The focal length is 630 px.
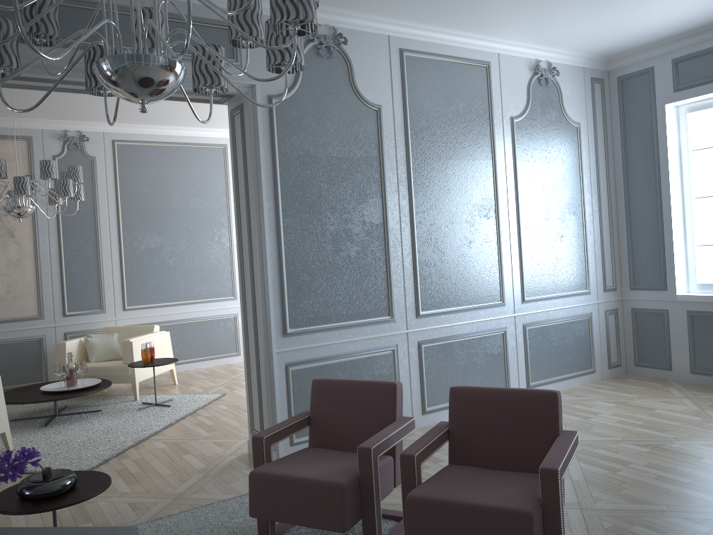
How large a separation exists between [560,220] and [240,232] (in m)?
2.67

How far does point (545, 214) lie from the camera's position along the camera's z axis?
4.98 m

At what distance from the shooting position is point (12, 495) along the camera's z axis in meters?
2.36

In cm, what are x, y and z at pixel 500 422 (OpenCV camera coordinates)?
(58, 62, 252)

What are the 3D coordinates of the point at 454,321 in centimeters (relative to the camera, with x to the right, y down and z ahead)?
(70, 38, 446)

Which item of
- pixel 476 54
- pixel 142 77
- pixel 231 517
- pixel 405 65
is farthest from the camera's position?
pixel 476 54

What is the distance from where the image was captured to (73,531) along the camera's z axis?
2055 mm

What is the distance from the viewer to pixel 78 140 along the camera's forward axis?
256 inches

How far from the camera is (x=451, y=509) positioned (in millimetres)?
2118

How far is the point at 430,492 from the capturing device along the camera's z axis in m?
2.20

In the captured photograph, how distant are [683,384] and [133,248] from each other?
5468 millimetres

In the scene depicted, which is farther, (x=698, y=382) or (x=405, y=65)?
(x=698, y=382)

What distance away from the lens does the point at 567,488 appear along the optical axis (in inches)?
121

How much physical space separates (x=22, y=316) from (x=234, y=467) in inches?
145

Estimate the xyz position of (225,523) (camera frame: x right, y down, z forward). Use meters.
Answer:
(-0.60, 1.18, 2.90)

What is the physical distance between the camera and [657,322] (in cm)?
523

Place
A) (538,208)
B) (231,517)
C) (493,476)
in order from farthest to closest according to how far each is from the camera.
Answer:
1. (538,208)
2. (231,517)
3. (493,476)

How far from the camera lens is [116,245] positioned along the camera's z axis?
6710mm

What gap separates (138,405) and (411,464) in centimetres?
379

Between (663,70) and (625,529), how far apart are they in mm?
3848

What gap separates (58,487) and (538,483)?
1.74 m

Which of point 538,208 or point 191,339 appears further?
point 191,339

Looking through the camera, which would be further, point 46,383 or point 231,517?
point 46,383
